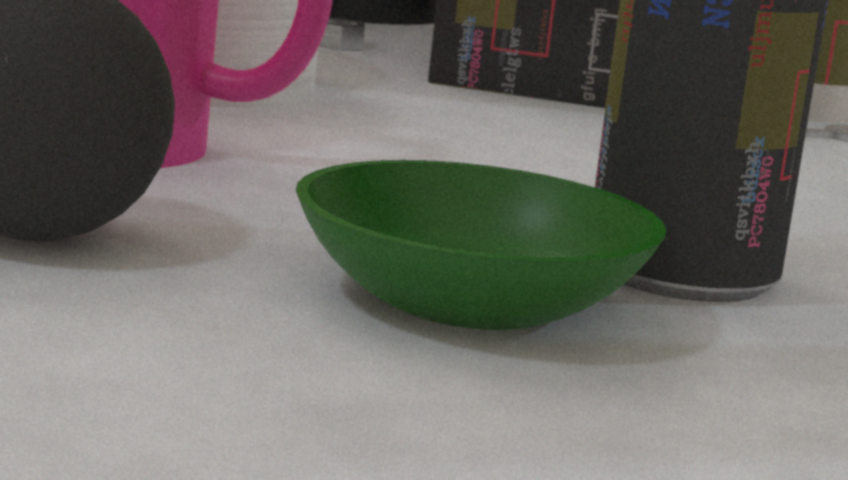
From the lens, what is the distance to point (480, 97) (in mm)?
738

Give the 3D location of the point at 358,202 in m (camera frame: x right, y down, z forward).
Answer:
(-0.017, -0.010, 0.496)

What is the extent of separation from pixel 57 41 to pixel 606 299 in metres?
0.152

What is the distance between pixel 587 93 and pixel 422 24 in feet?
0.549

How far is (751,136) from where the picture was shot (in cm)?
48.8

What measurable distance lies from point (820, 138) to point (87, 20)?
0.357 metres

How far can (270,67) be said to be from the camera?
1.889ft

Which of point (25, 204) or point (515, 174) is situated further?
point (515, 174)

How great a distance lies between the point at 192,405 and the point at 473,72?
37.8cm

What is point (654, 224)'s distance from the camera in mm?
474

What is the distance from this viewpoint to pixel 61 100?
45.3cm

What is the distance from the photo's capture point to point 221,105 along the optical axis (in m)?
0.669

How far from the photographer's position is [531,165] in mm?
635

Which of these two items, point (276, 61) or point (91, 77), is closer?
point (91, 77)

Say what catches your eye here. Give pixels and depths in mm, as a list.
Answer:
- bowl [477, 225]: 509 mm

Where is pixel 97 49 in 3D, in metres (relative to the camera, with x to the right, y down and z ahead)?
(-0.078, -0.045, 0.459)

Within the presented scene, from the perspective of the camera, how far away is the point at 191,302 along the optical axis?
1.491 ft

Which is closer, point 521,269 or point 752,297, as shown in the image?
point 521,269
